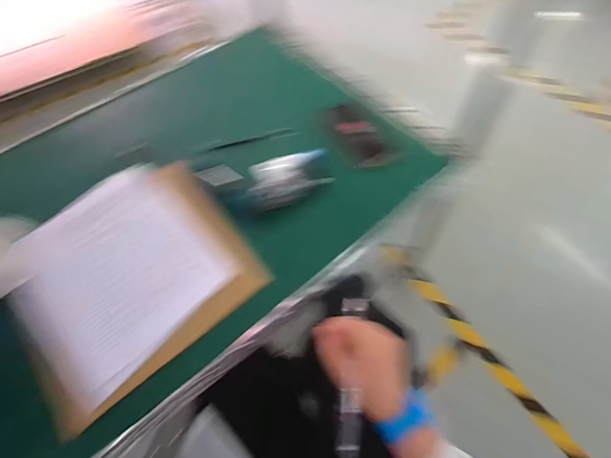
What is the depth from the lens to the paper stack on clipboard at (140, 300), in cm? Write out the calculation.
Edges: (31, 362), (222, 209)
Actual size parallel to the image plane ~ 37.8 cm
Size in the image = sqrt((222 - 31)**2 + (362 - 209)**2) = 245 px
Focal length ~ 340 px
Distance = focal length * actual size / size in the image = 340 * 37.8 / 245 = 52.5 cm
